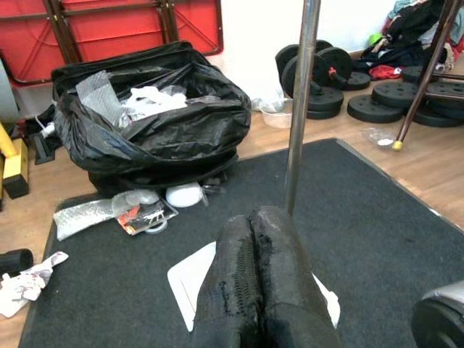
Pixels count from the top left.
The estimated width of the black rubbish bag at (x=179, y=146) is 48.6 centimeters.
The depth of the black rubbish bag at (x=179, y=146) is 77.1 centimeters.
